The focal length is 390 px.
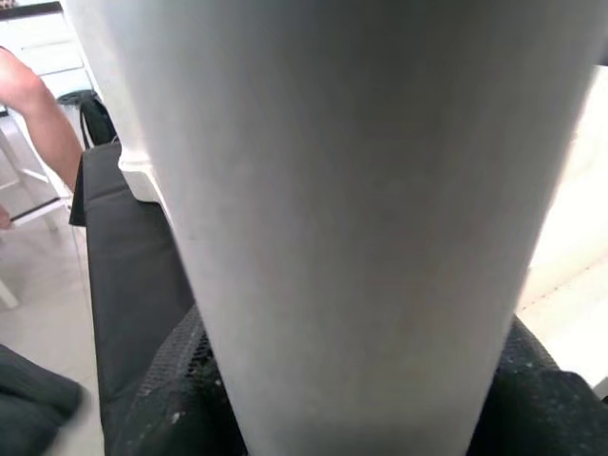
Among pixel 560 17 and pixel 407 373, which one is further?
pixel 407 373

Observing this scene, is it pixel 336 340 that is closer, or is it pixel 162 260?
pixel 336 340

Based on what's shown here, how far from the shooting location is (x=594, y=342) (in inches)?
7.94

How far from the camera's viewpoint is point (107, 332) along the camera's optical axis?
0.855 ft

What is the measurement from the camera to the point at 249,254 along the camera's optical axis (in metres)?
0.050

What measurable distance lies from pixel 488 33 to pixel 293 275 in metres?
0.035

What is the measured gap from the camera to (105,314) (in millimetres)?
272

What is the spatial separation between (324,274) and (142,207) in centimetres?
37.6

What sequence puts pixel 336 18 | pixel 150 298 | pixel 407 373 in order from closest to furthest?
pixel 336 18
pixel 407 373
pixel 150 298

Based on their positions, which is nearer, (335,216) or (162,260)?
(335,216)

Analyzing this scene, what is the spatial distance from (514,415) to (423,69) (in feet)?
0.180

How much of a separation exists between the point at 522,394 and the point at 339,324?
3.3cm

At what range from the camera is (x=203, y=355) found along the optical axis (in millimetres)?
65

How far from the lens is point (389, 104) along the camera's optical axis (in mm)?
39

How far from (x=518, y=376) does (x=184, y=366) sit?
0.055m

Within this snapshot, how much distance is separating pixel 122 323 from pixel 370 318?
254 millimetres

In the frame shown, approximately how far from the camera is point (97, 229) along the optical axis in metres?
0.362

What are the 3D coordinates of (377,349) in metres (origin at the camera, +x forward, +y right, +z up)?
(0.056, 0.011, -0.018)

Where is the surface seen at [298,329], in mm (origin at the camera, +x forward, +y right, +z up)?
(55, -1, -15)

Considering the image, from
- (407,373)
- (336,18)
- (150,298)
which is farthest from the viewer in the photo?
(150,298)

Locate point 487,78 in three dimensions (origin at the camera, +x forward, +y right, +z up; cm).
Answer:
(3.9, 1.9, 1.5)

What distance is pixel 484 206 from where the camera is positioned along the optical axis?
4.7cm

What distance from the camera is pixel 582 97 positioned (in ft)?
0.147
